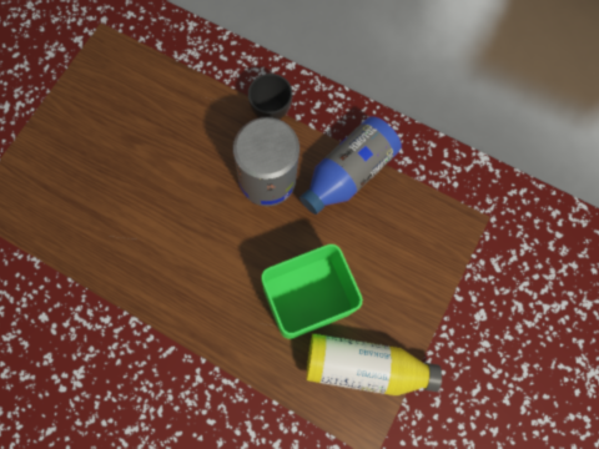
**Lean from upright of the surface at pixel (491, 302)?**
90°

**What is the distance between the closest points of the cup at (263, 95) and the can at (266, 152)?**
3.6 cm

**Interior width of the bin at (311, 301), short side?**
7.4 cm

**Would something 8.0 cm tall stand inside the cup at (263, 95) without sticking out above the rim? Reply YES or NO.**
NO

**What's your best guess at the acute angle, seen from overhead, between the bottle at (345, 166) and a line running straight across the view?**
45°

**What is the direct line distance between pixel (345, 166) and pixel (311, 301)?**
16.9 cm

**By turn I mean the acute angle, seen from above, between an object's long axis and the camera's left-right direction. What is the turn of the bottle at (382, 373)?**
8°

